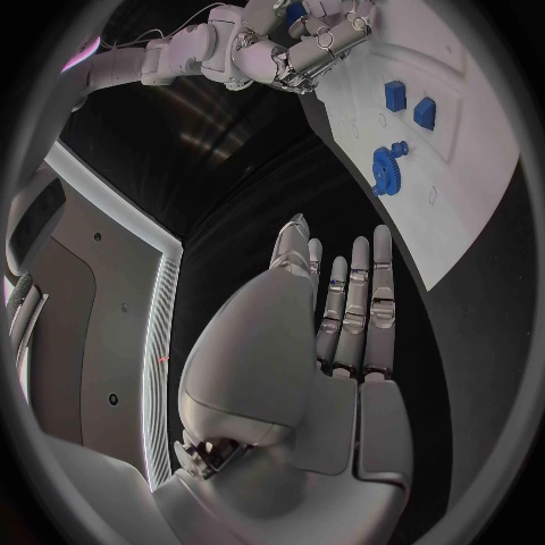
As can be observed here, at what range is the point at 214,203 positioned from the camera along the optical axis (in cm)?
134.3

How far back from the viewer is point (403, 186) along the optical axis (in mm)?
147

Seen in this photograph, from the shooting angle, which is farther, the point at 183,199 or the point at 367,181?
the point at 183,199

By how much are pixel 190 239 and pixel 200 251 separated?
1.318 ft

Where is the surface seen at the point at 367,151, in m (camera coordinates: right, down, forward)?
(0.163, -0.169, 0.205)

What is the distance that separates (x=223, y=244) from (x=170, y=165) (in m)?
0.779

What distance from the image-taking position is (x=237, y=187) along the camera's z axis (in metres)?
1.216

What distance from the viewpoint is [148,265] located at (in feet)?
4.067

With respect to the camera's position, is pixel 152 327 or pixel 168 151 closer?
pixel 168 151

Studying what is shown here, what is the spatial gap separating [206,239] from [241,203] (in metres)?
0.430

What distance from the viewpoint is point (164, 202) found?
1.245 m

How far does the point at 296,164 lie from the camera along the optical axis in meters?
0.892

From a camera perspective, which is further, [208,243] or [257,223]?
[208,243]

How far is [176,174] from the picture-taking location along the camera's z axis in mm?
1076

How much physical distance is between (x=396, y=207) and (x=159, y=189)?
170.8 cm

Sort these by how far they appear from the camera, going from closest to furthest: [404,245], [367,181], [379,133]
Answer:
[379,133]
[404,245]
[367,181]

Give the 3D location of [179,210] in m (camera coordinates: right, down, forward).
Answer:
(-0.979, -0.508, 1.343)

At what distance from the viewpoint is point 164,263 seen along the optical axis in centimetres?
134.8

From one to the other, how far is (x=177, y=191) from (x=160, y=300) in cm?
86.8

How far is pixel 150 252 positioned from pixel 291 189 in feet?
4.865

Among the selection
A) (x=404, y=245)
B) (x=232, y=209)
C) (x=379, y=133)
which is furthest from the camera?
(x=232, y=209)

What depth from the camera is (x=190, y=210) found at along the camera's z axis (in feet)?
4.467

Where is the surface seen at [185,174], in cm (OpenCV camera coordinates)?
(-78.0, -68.6, 109.4)
